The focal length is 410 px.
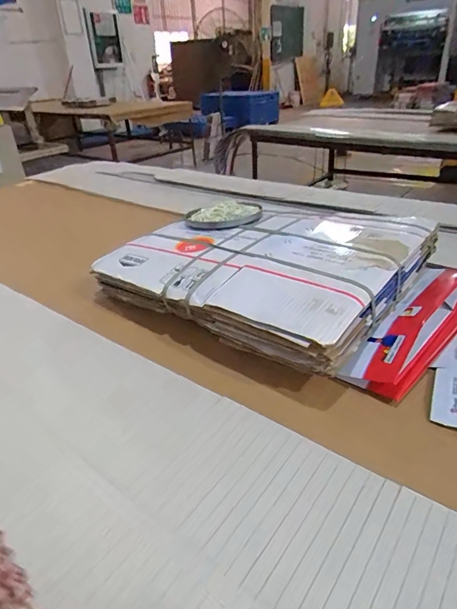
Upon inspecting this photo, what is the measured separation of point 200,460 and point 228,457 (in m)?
0.032

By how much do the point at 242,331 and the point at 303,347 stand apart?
10.9cm

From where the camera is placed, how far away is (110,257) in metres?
0.784

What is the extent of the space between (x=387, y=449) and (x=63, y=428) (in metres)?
0.408

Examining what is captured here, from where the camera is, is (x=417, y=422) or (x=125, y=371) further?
(x=125, y=371)

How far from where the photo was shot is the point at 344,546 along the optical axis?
1.235 feet

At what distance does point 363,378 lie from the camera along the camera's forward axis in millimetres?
551

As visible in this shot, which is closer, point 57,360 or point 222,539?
point 222,539

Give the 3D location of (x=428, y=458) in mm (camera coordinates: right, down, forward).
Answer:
(237, 182, 486)

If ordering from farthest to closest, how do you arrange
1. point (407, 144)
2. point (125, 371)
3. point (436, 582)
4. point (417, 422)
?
1. point (407, 144)
2. point (125, 371)
3. point (417, 422)
4. point (436, 582)

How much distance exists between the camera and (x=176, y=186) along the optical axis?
1.531m

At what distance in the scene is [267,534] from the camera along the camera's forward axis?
1.262 ft

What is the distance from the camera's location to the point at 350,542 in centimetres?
38.0

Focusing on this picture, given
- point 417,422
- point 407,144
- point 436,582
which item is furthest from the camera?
point 407,144

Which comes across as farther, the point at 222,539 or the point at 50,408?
the point at 50,408

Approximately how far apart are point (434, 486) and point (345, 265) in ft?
1.050

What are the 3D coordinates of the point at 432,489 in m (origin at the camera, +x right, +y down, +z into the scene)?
(0.233, 0.210, 0.466)

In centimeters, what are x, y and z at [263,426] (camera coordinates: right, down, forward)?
(4.3, 15.2, 50.8)

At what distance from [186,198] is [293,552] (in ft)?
4.143

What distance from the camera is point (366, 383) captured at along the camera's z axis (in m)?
0.551

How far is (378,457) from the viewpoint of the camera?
0.502 metres

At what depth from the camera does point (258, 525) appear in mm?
393

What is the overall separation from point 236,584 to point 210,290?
0.398 m
